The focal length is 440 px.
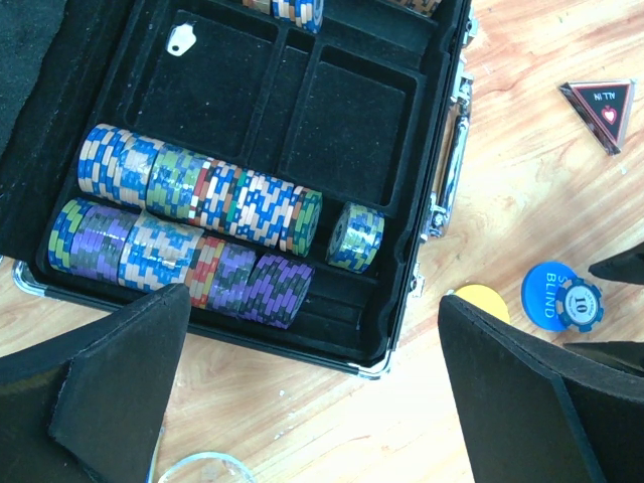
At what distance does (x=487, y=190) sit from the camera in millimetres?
324

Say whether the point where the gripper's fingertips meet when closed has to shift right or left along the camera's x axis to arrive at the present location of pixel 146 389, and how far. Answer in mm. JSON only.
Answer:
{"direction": "left", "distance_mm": 43}

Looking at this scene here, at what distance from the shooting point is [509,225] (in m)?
0.32

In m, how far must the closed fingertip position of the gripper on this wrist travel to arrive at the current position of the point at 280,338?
0.11

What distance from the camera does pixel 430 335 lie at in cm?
29.6

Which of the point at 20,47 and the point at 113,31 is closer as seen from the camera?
the point at 20,47

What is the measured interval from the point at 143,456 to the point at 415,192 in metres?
0.20

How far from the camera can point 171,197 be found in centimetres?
22.9

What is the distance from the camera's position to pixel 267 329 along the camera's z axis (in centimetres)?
24.5

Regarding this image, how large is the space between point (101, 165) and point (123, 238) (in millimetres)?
40

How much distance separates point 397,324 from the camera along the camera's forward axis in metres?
0.25

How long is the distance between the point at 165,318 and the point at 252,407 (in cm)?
15.8

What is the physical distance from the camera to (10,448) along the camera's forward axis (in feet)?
0.21

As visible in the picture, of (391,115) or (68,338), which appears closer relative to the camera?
(68,338)

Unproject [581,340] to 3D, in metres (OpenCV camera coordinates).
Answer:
(0.192, 0.074, 0.322)

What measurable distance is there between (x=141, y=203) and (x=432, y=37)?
22.7 cm

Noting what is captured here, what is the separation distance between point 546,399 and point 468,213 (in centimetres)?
25.2

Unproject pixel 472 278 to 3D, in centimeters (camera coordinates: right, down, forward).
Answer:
(10.7, 2.6, 31.0)

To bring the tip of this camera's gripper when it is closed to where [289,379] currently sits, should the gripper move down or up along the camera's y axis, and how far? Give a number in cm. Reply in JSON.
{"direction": "down", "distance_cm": 6.6}

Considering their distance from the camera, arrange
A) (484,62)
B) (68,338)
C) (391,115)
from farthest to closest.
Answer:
(484,62) → (391,115) → (68,338)

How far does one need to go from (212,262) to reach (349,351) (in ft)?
0.31

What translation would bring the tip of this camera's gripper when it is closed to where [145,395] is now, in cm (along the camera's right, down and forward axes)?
(-4.3, 2.1, -3.7)

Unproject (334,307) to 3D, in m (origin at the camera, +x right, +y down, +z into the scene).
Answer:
(0.008, 0.042, 0.276)

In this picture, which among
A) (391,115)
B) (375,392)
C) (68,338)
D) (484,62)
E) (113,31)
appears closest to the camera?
(68,338)

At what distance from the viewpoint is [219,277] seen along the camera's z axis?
224mm

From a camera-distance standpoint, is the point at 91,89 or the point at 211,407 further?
the point at 211,407

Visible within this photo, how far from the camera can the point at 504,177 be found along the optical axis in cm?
32.9
